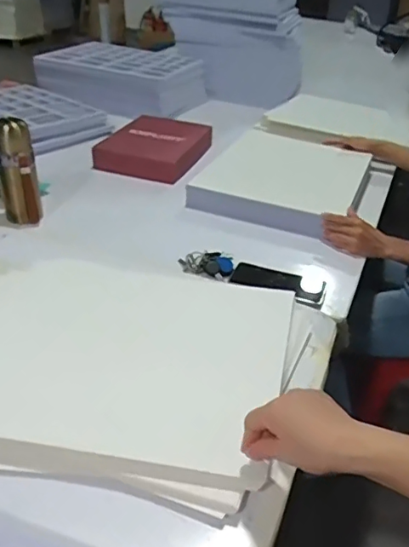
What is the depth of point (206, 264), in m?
0.922
